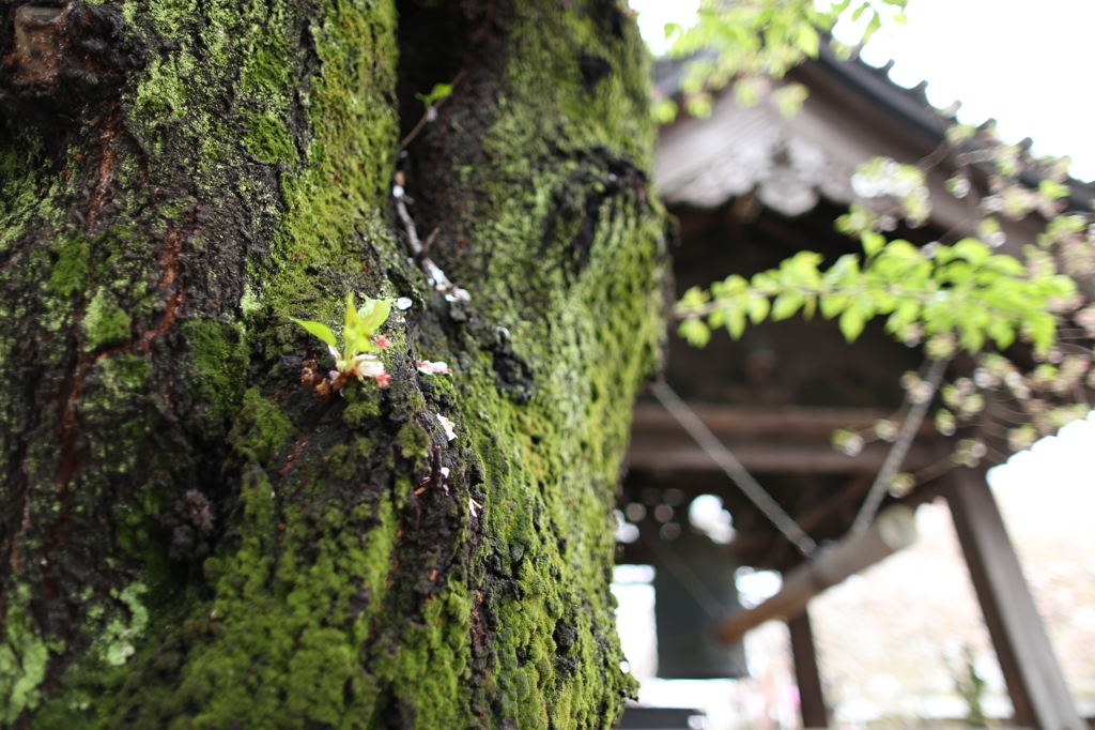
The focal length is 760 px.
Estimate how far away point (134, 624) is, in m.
1.52
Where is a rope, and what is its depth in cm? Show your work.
Pixel: (733, 468)
Endpoints: (653, 384), (814, 553)
Span in pixels = sqrt((814 - 653)^2 + (553 - 384)^2) = 233 px
Physical span ≈ 148.9 cm
Depth = focal length * physical span / span in pixels = 760 * 148.9 / 233 = 485.7 cm
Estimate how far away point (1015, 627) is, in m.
4.35
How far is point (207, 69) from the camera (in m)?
1.78
